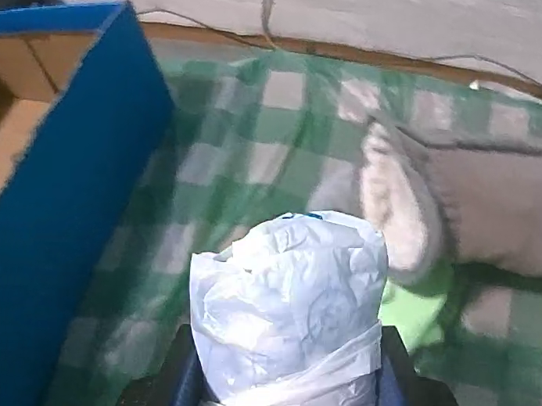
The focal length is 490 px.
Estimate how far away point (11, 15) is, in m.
0.322
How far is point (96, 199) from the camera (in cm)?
30.2
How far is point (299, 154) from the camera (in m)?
0.337
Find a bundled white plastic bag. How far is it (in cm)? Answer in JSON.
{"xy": [283, 307], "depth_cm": 9.5}
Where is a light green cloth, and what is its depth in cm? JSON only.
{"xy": [414, 310], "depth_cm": 25.8}
